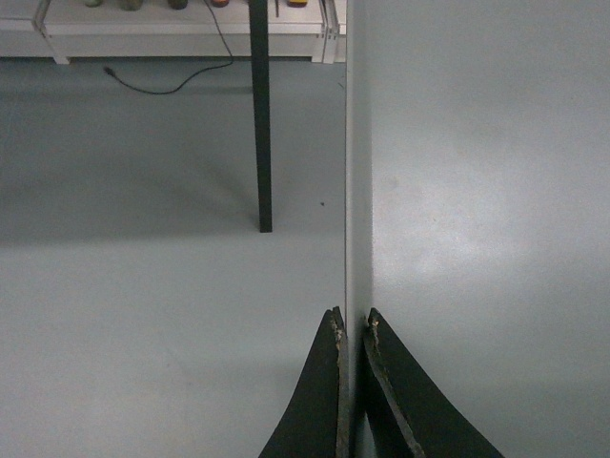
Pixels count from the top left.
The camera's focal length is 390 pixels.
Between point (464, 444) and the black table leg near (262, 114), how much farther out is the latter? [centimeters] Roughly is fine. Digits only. 76
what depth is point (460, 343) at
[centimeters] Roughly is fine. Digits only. 10
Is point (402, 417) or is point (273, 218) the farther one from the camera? point (273, 218)
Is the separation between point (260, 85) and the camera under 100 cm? yes
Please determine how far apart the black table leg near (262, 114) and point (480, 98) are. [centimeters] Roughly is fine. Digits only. 75
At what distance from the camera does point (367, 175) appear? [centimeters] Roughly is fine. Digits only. 13
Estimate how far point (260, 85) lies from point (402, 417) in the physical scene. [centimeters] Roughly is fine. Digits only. 80
